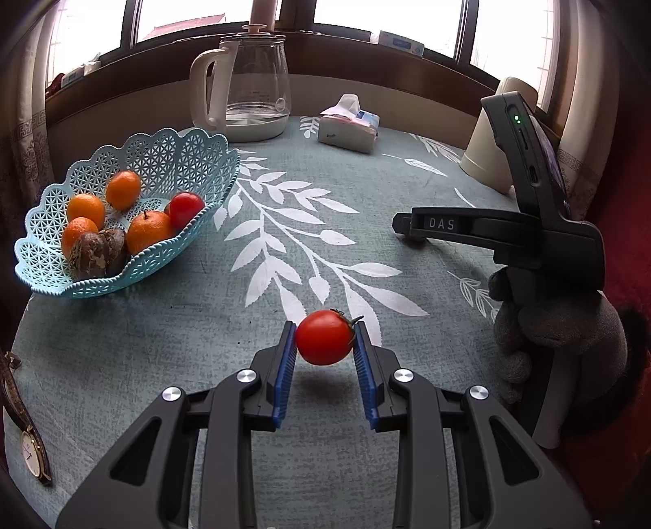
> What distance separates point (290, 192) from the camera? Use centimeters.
25.1
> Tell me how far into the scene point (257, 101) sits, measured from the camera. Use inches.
13.2
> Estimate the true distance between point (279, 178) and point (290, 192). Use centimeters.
3.3
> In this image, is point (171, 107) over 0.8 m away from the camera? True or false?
false
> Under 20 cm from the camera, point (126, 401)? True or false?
true
